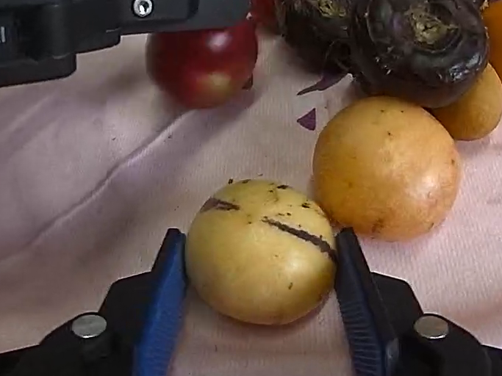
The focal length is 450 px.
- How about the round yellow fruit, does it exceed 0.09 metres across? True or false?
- false
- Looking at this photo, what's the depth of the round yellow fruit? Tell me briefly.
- About 0.111 metres from the camera.
